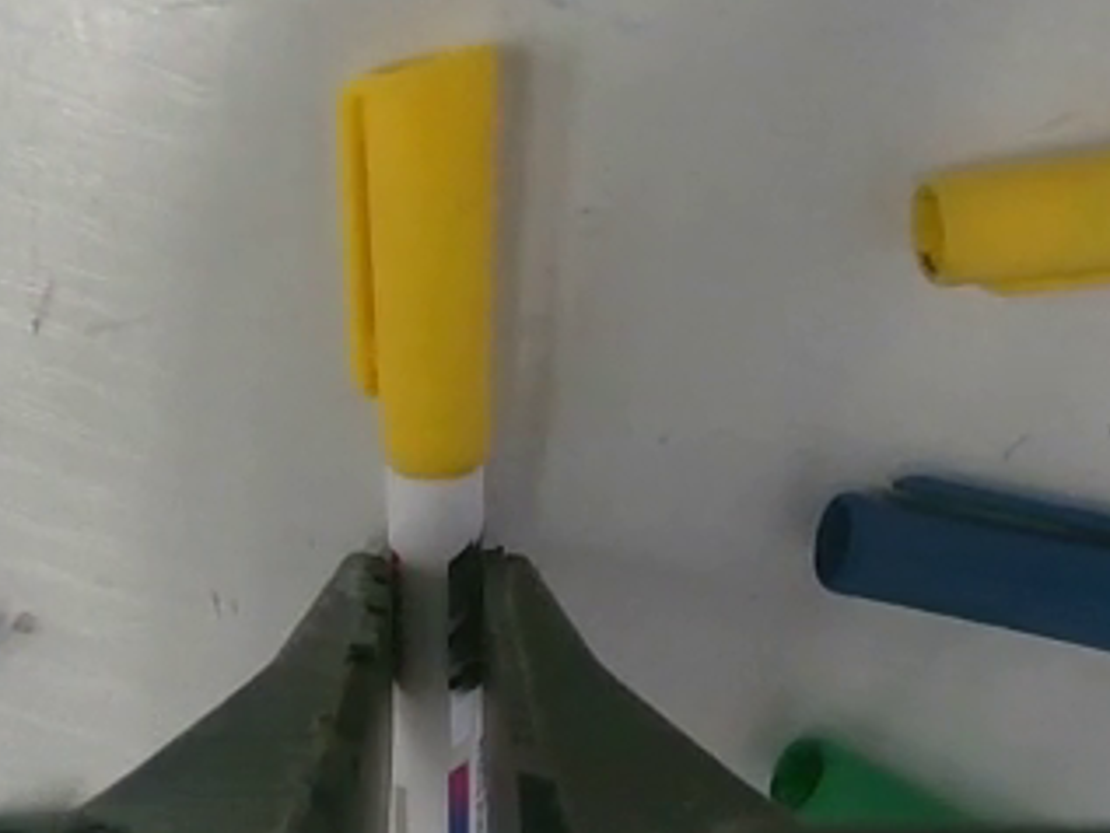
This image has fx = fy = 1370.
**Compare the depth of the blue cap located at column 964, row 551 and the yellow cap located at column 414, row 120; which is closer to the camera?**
the yellow cap

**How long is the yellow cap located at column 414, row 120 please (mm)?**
41 mm

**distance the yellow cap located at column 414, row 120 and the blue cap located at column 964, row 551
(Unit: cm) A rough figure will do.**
7 cm

